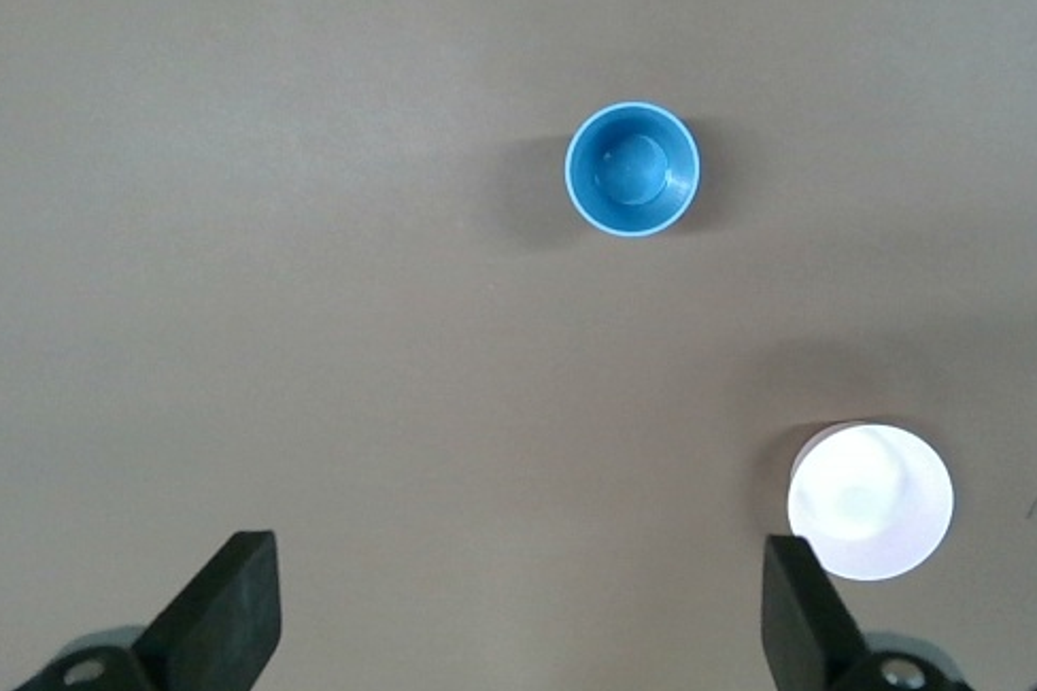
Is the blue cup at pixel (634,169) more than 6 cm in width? yes
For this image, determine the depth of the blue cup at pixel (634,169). ~24.1 in
